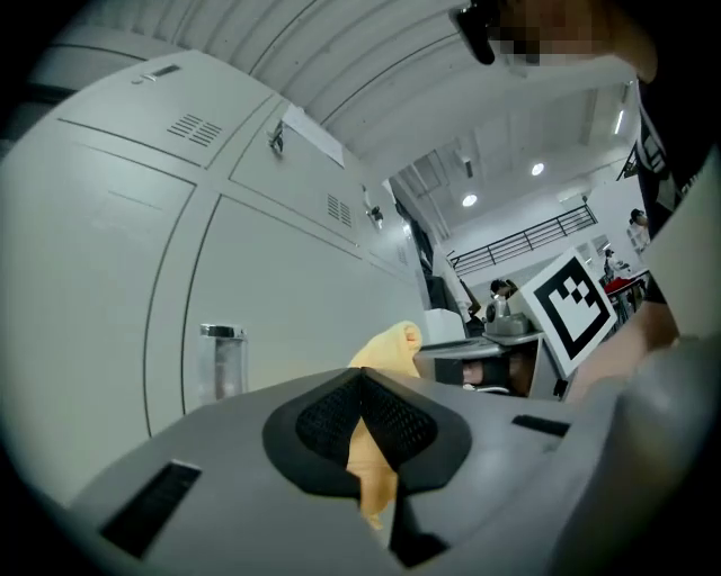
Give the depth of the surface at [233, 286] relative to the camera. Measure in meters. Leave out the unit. 0.147
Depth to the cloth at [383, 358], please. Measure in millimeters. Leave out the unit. 120
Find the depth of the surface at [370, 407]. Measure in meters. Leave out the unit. 0.093
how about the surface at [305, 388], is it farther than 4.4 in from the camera No.
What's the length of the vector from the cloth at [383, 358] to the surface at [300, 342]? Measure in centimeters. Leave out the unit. 11.1
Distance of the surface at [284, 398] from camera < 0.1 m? Yes.
